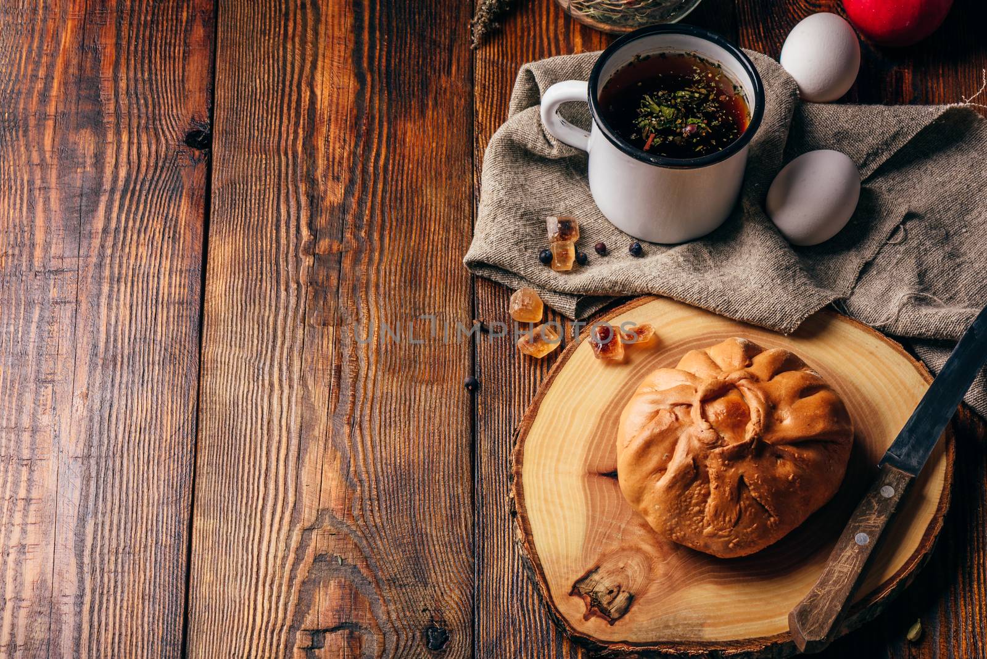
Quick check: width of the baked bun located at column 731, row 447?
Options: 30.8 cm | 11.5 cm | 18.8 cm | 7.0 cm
11.5 cm

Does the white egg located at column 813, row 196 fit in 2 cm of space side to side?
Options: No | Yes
No

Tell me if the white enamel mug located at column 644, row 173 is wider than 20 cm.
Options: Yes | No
No

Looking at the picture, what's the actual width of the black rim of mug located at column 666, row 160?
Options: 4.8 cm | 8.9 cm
8.9 cm

